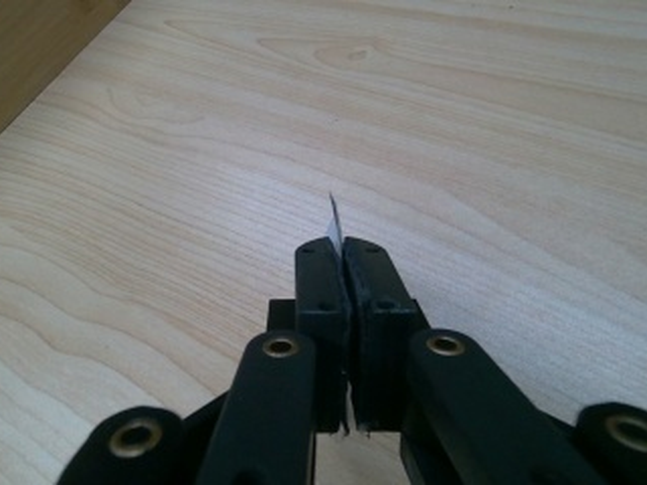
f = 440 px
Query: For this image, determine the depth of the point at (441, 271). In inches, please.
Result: In camera coordinates, the point at (441, 271) has a depth of 6.3 in.
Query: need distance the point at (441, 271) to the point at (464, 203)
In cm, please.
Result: The point at (441, 271) and the point at (464, 203) sit about 3.1 cm from each other.
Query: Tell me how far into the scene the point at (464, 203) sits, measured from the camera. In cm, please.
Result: The point at (464, 203) lies at roughly 17.3 cm from the camera.
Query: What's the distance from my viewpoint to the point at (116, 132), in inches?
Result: In camera coordinates, the point at (116, 132) has a depth of 9.2 in.
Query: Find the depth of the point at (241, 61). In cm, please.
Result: Looking through the camera, the point at (241, 61) is about 24.1 cm away.
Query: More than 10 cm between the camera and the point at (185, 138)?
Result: yes
